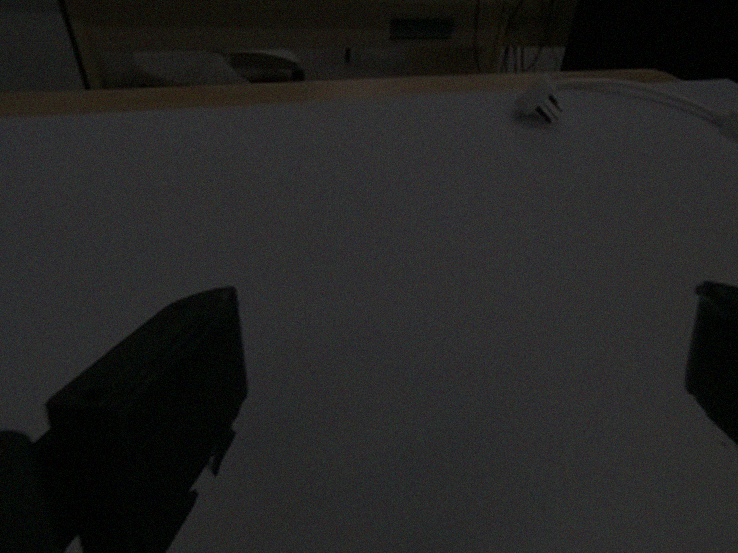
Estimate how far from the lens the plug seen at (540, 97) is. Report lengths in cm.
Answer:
about 41.1 cm
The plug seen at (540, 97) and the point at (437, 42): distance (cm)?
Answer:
about 127.6 cm
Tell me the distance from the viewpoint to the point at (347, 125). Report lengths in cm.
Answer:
about 38.5 cm
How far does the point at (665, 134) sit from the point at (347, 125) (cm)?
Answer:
about 29.0 cm
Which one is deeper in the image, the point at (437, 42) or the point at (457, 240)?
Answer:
the point at (437, 42)
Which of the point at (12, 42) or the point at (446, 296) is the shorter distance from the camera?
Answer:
the point at (446, 296)
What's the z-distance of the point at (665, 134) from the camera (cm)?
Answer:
about 43.2 cm
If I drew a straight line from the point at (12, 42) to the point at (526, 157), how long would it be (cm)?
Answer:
about 126.0 cm
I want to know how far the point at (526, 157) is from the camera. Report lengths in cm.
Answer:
about 37.2 cm
